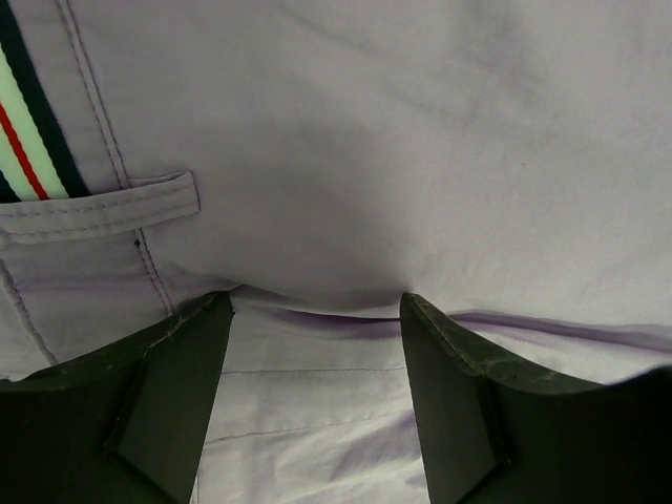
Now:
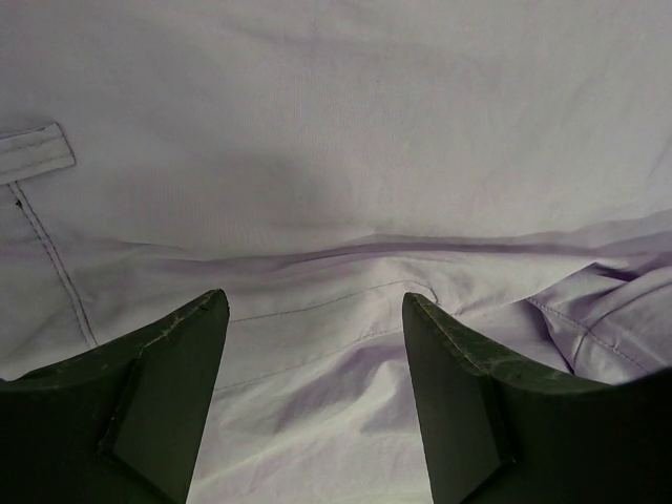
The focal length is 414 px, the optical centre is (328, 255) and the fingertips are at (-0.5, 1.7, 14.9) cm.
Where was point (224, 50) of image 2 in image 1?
[374, 115]
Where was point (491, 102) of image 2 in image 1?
[635, 198]
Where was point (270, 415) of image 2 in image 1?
[327, 461]
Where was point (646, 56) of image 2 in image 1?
out of view
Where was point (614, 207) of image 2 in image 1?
out of view
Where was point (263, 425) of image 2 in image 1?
[319, 471]
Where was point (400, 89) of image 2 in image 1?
[545, 175]
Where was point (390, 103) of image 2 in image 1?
[529, 187]
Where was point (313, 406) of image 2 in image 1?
[370, 460]
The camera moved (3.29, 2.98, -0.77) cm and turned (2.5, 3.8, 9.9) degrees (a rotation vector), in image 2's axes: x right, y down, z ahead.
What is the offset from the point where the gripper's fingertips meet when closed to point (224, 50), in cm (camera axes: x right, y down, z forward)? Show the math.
Same point in image 1: (374, 115)
Lens distortion: small
Without the rotation = (374, 115) rotated by (-2.5, -3.8, -9.9) degrees = (323, 132)
Disparity in x = 323 - 224 = 99 px
Pixels from centre = 323 - 328 = -5 px
Depth = (focal length · move right - pixels from centre · move ahead) / disparity = (414 · 3.29 - (-5) · (-0.77)) / 99 = (1362.06 - 3.85) / 99 = 1358.21 / 99 = 13.7 cm
Right of the camera = (x - centre x) · depth / focal length = (224 - 328) · 13.7 / 414 = -3.4 cm
Down from the camera = (y - centre y) · depth / focal length = (50 - 255) · 13.7 / 414 = -6.8 cm
From the fingertips = (right, down, depth) - fingertips = (-3.4, -6.8, 13.7) - (-0.5, 1.7, 14.9) = (-2.9, -8.5, -1.2) cm
Is that point where the fingertips would close? no
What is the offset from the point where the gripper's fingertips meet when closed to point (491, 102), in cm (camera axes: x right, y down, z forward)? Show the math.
Same point in image 1: (635, 198)
Lens distortion: small
Without the rotation = (635, 198) rotated by (-2.5, -3.8, -9.9) degrees = (581, 171)
Disparity in x = 581 - 491 = 90 px
Pixels from centre = 581 - 328 = 253 px
Depth = (focal length · move right - pixels from centre · move ahead) / disparity = (414 · 3.29 - 253 · (-0.77)) / 90 = (1362.06 - (-194.81)) / 90 = 1556.87 / 90 = 17.3 cm
Right of the camera = (x - centre x) · depth / focal length = (491 - 328) · 17.3 / 414 = 6.8 cm
Down from the camera = (y - centre y) · depth / focal length = (102 - 255) · 17.3 / 414 = -6.4 cm
From the fingertips = (right, down, depth) - fingertips = (6.8, -6.4, 17.3) - (-0.5, 1.7, 14.9) = (7.3, -8.1, 2.4) cm
Is that point where the fingertips would close? no
